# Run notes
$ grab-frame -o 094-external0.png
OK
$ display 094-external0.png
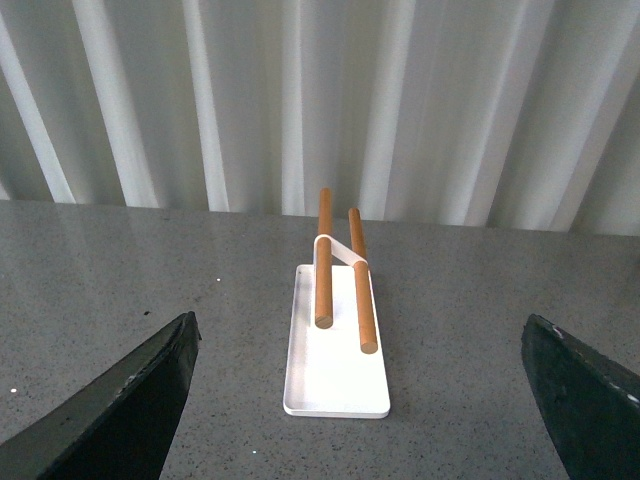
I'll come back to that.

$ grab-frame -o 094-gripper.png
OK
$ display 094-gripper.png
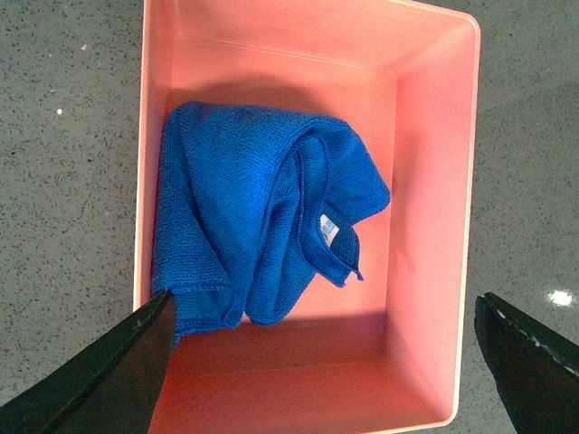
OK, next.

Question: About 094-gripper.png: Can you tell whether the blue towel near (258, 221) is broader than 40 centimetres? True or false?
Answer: false

